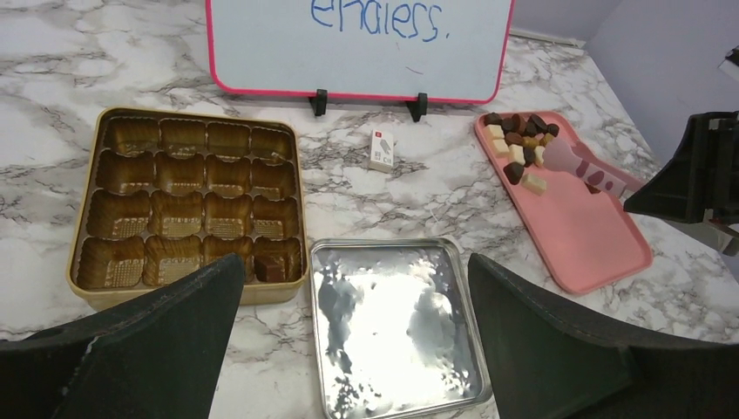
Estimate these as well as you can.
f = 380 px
**Question:** Estimate depth: the silver lid seen at [392, 324]. No need to be exact. Tell me briefly.
**Answer:** Roughly 16 in.

**Question:** Estimate depth: point [551, 151]. No need to be exact. Tell me briefly.
**Answer:** Roughly 20 in.

**Question:** Estimate depth: the pink tray seen at [593, 230]. No need to be exact. Tell me briefly.
**Answer:** Roughly 23 in.

**Question:** Estimate depth: point [606, 42]. No need to be exact. Tell me briefly.
**Answer:** Roughly 35 in.

**Question:** Estimate depth: the gold tin seen at [194, 120]. No need to be exact. Tell me briefly.
**Answer:** Roughly 15 in.

**Question:** Estimate depth: point [313, 388]. No need to be exact. Tell me briefly.
**Answer:** Roughly 14 in.

**Question:** Could you work out the distance between point [551, 151] and the silver lid seen at [392, 324]? No need to be exact. Tell me briefly.
**Answer:** I get 13 in.

**Question:** Point [247, 96] and point [712, 115]: which of them is farther from the lens? Tell me briefly.
**Answer:** I think point [247, 96].

